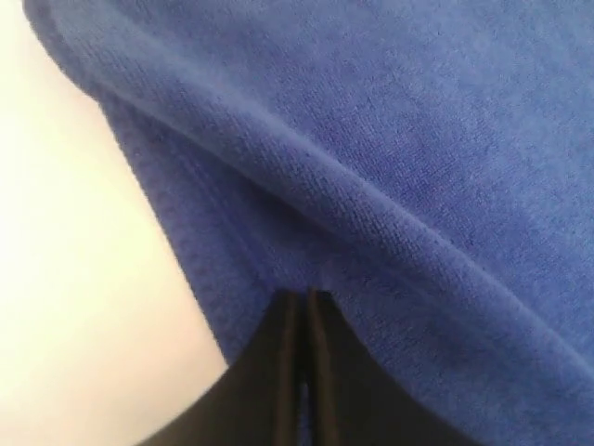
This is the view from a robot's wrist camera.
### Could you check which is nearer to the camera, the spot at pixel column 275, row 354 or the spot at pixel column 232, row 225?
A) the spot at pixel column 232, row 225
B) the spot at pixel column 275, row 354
B

